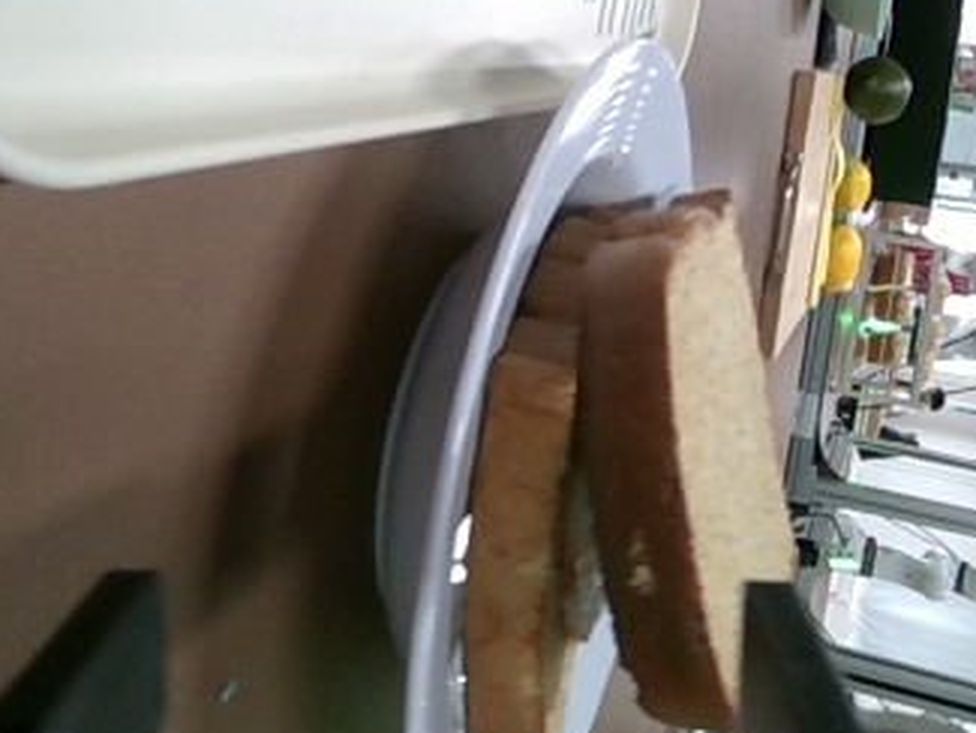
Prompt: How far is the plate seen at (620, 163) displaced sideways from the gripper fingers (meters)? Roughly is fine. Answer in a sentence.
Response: With respect to the gripper tips, the lateral displacement of the plate seen at (620, 163) is 0.03 metres right.

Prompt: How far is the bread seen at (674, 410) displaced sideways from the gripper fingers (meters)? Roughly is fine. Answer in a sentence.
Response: With respect to the gripper tips, the lateral displacement of the bread seen at (674, 410) is 0.04 metres right.

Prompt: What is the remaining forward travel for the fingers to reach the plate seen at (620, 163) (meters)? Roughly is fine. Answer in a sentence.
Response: Counting only the direction the gripper points, the plate seen at (620, 163) is ahead of the jaw tips by 0.15 metres.

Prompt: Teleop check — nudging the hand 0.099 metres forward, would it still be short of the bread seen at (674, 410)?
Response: no

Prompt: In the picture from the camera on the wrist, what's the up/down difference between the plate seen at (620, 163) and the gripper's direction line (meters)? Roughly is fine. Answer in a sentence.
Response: Viewed through the wrist-mounted camera, the plate seen at (620, 163) is displaced vertically from the gripper's boresight by 0.06 metres up.

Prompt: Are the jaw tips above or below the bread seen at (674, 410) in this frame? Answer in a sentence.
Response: In the frame, the jaw tips are below the bread seen at (674, 410).

